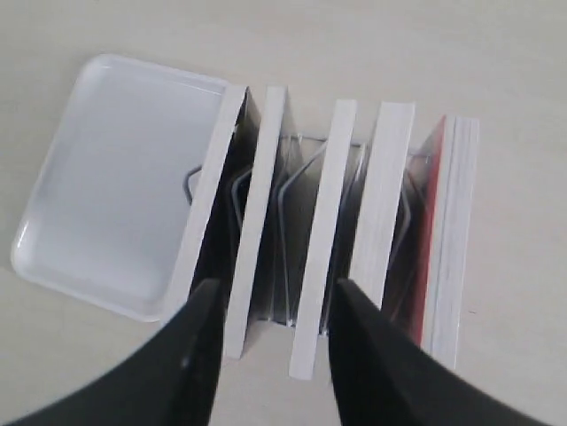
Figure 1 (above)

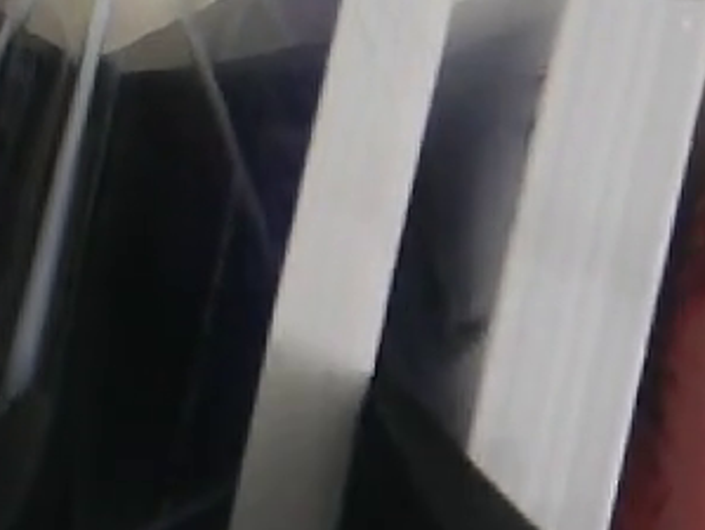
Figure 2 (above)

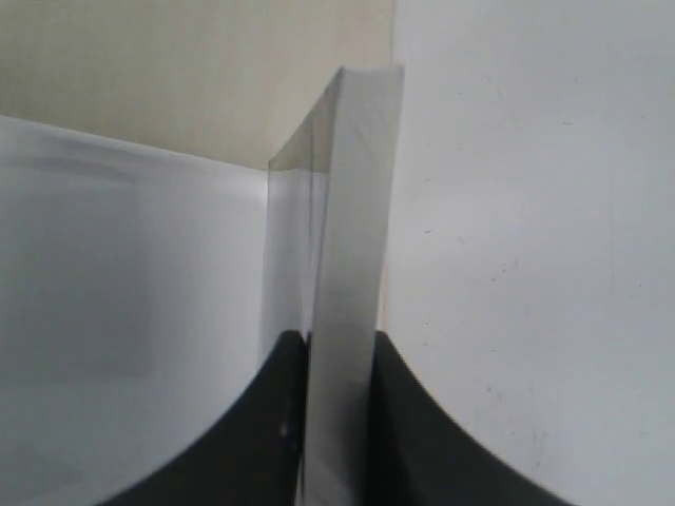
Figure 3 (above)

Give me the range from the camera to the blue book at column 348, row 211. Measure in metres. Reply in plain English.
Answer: 0.091m, roughly.
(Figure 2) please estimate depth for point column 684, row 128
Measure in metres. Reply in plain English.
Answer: Depth: 0.130m.
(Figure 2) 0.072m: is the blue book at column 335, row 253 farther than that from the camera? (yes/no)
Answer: Yes.
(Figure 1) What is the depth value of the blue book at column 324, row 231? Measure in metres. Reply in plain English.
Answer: About 0.221m from the camera.
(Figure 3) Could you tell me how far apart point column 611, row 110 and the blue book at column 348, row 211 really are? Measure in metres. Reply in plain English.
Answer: Estimated: 0.430m.
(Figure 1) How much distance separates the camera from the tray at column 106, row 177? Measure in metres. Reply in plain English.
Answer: Approximately 0.471m.
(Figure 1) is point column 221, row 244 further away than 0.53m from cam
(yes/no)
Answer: No.
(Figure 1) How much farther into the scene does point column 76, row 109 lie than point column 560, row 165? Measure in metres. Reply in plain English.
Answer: 0.084m more distance.
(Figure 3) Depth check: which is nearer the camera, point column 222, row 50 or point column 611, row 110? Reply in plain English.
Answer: Should be point column 222, row 50.
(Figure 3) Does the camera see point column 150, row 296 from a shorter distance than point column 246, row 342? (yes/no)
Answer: Yes.
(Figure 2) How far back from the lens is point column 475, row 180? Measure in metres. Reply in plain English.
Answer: Close to 0.135m.
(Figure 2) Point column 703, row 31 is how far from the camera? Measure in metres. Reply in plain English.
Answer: Roughly 0.130m from the viewpoint.
